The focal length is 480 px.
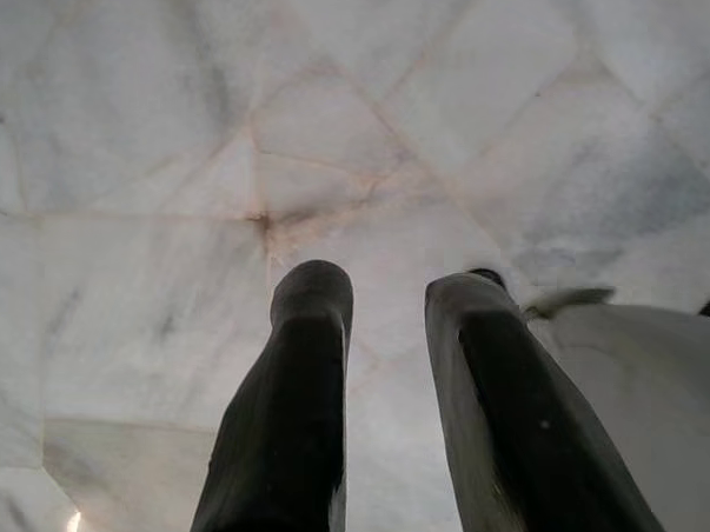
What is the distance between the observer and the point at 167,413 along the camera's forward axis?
723mm

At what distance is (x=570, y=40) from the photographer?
60.4 centimetres

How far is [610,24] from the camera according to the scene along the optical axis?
23.49 inches

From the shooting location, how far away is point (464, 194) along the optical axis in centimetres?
63.3

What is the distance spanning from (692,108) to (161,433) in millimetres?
859

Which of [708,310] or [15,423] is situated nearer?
[708,310]

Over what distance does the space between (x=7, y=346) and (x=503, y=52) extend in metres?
0.871

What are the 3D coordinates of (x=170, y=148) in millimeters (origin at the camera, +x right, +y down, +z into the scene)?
(-268, -170, 691)

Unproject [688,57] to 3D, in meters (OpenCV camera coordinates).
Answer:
(0.412, -0.259, 0.588)

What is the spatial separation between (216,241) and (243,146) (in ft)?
0.465

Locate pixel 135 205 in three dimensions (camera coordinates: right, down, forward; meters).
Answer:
(-0.325, -0.090, 0.707)

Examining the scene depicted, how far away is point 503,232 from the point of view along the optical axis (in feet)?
2.064

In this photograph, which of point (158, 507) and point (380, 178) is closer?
point (380, 178)

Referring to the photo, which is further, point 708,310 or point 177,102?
point 177,102

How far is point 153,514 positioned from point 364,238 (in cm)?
54.9

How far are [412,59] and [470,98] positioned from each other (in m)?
0.092

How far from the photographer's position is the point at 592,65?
23.72 inches

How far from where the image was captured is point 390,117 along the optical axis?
2.100 feet

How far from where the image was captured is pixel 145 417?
731mm

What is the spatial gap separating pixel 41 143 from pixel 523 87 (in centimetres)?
71.5

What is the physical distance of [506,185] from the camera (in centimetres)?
62.5
